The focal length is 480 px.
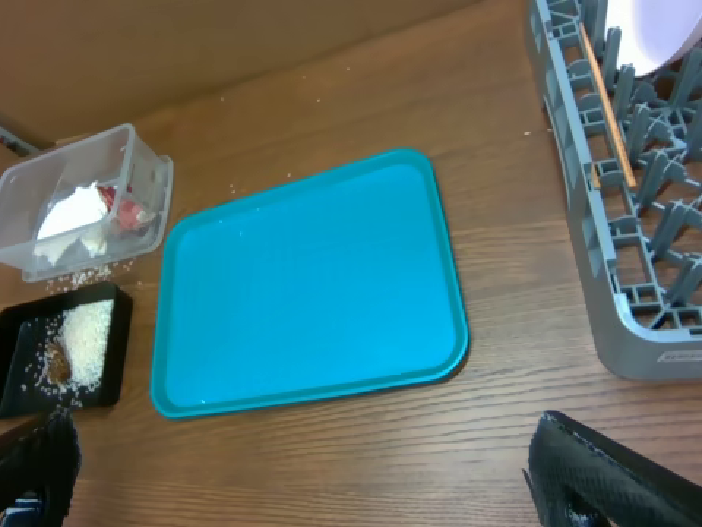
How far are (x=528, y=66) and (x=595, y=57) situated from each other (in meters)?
0.080

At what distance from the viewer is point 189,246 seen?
0.706 meters

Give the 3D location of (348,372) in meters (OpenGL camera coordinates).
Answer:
(-0.004, -0.123, -0.538)

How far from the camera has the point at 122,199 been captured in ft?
2.168

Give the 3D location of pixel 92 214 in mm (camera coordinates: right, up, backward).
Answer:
(-457, 87, -795)

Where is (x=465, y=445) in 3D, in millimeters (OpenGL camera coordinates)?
(109, -175, -469)

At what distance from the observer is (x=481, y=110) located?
0.630m

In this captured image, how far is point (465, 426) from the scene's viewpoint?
1.562ft

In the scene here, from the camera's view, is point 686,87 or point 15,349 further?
point 15,349

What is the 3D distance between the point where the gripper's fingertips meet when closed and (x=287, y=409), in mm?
475

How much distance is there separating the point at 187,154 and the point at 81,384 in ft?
1.354

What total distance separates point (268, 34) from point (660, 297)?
644 mm

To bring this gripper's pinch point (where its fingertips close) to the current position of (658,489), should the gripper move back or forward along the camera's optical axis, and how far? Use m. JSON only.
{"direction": "back", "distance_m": 0.026}

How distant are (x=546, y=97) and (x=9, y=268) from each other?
3.133 ft

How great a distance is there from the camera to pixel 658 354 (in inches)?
15.41

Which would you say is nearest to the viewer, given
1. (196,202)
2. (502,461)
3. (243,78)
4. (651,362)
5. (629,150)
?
(651,362)

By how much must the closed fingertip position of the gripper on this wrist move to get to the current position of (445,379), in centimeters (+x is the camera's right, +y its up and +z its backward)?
(10.6, -8.5, -40.7)

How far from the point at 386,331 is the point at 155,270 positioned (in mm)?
390

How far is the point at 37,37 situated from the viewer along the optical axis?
754mm

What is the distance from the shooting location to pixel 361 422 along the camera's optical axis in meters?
0.511

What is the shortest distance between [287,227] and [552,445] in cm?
58.3

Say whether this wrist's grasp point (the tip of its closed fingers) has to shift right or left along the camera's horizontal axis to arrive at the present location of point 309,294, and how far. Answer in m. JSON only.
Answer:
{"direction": "left", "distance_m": 0.044}

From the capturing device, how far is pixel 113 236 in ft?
2.291

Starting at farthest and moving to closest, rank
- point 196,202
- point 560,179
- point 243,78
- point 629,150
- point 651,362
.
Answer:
point 243,78 > point 196,202 > point 560,179 > point 629,150 > point 651,362

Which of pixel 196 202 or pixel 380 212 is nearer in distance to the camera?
pixel 380 212

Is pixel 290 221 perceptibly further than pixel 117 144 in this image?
No

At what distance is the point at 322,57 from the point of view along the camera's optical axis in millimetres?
786
